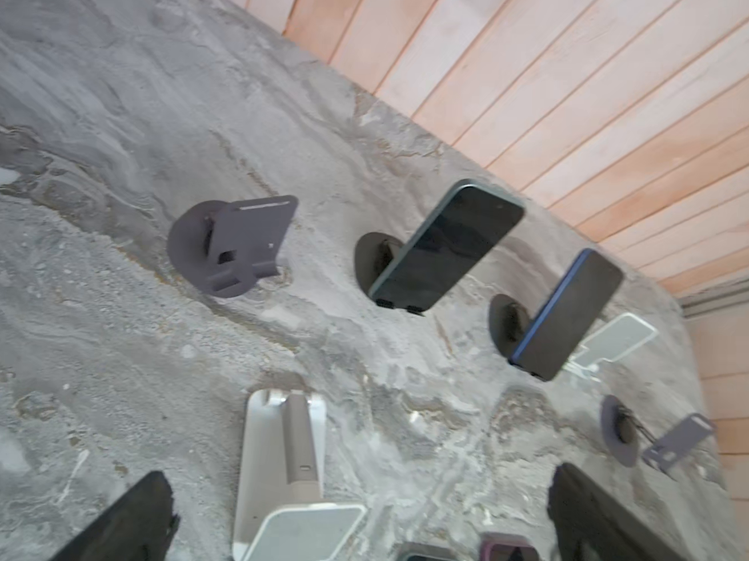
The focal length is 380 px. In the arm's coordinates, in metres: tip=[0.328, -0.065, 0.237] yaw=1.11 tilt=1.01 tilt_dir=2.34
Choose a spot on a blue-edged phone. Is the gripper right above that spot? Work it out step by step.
Blue-edged phone: pixel (569, 313)
Spot straight below the gripper: (203, 482)
Error right in the picture ≈ 0.355 m
Error up in the picture ≈ 0.153 m
Picture right, in the arm's axes = (cos(yaw), sin(yaw)) = (cos(1.11), sin(1.11)) = (0.445, 0.896)
Picture up, in the arm's axes = (-sin(yaw), cos(yaw)) = (-0.896, 0.445)
Move = error right × picture right + error up × picture up = 0.355 × (0.445, 0.896) + 0.153 × (-0.896, 0.445) = (0.021, 0.386) m
New position = tip + move = (0.328, -0.065) + (0.021, 0.386) = (0.349, 0.321) m
Length of the move = √(0.021² + 0.386²) = 0.387 m
Lined up (within 0.02 m)? 0.387 ≥ 0.02, so no
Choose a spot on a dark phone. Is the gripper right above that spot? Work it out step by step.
Dark phone: pixel (445, 245)
Spot straight below the gripper: (203, 482)
Error right in the picture ≈ 0.148 m
Error up in the picture ≈ 0.164 m
Picture right, in the arm's axes = (cos(yaw), sin(yaw)) = (cos(1.11), sin(1.11)) = (0.445, 0.896)
Picture up, in the arm's axes = (-sin(yaw), cos(yaw)) = (-0.896, 0.445)
Move = error right × picture right + error up × picture up = 0.148 × (0.445, 0.896) + 0.164 × (-0.896, 0.445) = (-0.081, 0.206) m
New position = tip + move = (0.328, -0.065) + (-0.081, 0.206) = (0.247, 0.141) m
Length of the move = √((-0.081)² + 0.206²) = 0.221 m
Lined up (within 0.02 m)? 0.221 ≥ 0.02, so no
